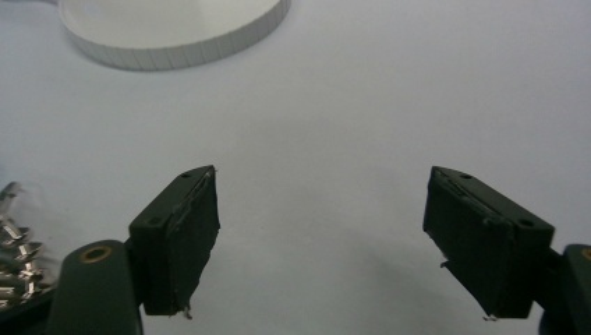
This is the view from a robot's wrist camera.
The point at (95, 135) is 0.0 centimetres above the tabletop.
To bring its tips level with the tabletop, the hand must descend 2.7 centimetres.
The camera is 12.4 centimetres above the tabletop.
